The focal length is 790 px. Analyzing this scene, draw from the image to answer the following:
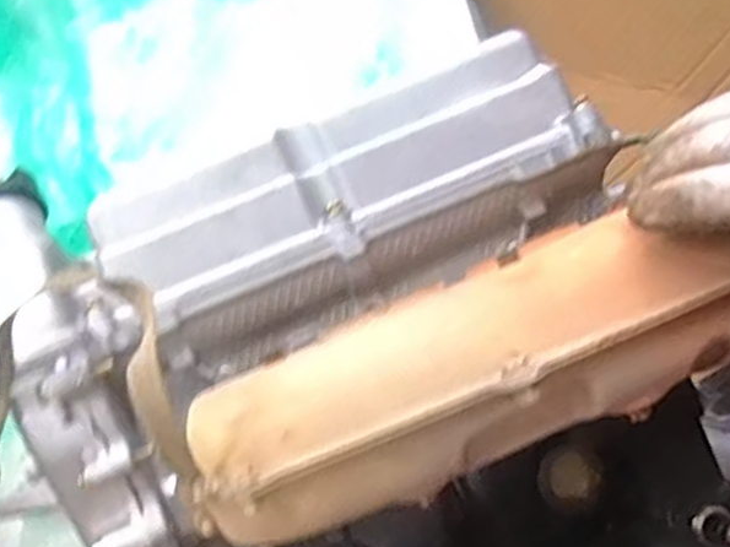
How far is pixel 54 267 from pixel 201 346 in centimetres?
9.1

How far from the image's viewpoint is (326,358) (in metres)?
0.37

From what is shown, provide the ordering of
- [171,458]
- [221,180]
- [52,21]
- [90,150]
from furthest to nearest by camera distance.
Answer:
[52,21] → [90,150] → [221,180] → [171,458]

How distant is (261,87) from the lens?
0.75 meters

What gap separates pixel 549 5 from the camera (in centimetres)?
75.0

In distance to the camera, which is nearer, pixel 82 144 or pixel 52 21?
pixel 82 144

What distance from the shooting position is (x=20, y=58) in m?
0.79

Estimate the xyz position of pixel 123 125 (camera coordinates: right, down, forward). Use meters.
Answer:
(-0.220, -0.133, 0.714)

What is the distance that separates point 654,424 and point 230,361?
257 mm

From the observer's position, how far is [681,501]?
1.582ft

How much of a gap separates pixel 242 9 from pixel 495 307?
21.03 inches

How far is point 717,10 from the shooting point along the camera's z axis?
2.007ft

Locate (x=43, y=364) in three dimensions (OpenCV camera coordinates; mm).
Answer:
(-162, 46, 386)

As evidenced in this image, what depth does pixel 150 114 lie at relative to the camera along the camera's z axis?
0.72 meters

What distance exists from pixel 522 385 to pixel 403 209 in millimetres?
158

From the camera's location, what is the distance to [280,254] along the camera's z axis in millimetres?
446

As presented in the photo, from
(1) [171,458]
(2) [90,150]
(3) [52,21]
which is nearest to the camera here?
(1) [171,458]

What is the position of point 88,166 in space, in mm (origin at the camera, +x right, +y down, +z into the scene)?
(-252, -97, 712)

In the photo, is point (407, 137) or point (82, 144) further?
point (82, 144)

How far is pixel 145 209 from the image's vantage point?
441 millimetres

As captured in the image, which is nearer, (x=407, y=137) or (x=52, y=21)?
(x=407, y=137)

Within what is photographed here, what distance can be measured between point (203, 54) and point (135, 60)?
62mm

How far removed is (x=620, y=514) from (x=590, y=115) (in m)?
0.24
